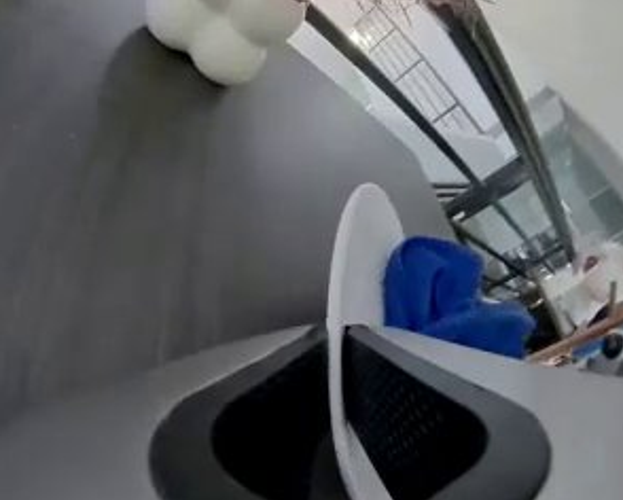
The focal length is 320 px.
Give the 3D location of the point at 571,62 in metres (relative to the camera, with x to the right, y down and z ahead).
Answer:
(3.586, -2.387, 3.080)

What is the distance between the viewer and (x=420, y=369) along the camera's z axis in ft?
0.287

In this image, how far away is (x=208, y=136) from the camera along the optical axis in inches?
6.73

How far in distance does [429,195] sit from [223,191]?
0.411 m

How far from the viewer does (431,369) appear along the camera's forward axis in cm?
8.7

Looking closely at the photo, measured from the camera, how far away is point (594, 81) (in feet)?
9.430

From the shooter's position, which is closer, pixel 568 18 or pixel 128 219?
pixel 128 219

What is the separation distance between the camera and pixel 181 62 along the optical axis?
176 mm

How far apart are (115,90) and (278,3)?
102 mm

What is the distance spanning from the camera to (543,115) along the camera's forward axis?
401.8 centimetres

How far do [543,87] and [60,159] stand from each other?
514.0 cm

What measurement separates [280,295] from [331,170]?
0.468ft

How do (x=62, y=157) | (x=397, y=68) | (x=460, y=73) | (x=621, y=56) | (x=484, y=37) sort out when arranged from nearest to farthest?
(x=62, y=157), (x=484, y=37), (x=621, y=56), (x=460, y=73), (x=397, y=68)

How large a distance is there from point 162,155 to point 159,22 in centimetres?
9.1

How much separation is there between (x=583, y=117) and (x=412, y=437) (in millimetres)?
4823

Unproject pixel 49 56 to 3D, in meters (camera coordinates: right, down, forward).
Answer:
(-0.122, -0.080, 0.107)

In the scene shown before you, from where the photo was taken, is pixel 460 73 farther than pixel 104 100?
Yes

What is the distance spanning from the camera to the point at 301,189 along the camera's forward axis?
0.221m

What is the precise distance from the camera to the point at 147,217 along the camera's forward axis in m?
0.126

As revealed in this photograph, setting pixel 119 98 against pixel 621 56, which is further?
pixel 621 56

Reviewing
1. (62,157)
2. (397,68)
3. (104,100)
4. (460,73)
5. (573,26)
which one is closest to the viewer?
(62,157)

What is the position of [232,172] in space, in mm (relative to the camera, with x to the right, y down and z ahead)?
(-45, -42, 174)

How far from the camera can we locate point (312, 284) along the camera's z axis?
0.611 feet
